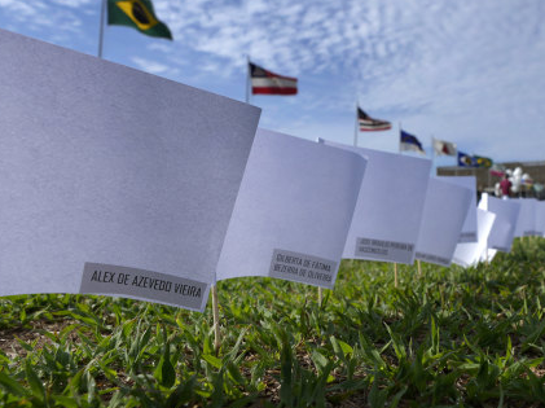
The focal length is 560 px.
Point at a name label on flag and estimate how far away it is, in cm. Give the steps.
Location: (143, 285)
Endpoints: (83, 275), (205, 294)
Size in pixels = √((205 - 83)² + (294 - 275)²) = 123 px
True size ≈ 11.7 cm
Distance = focal length × true size / size in pixels = 560 × 11.7 / 123 = 53.3 cm
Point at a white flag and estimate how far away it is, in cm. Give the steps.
Location: (291, 211)
Endpoints: (260, 275), (325, 145)
Size in pixels = √((325 - 260)² + (275 - 145)²) = 145 px
True size ≈ 18.8 cm
Distance = focal length × true size / size in pixels = 560 × 18.8 / 145 = 72.6 cm
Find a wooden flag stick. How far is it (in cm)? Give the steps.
Location: (215, 319)
Endpoints: (214, 285), (218, 354)
Size in pixels = √((218 - 214)² + (354 - 285)²) = 69 px
True size ≈ 8.2 cm
Distance = focal length × true size / size in pixels = 560 × 8.2 / 69 = 66.6 cm
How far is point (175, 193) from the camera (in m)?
0.54
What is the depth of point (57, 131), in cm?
48.3
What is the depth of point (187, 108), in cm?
53.3
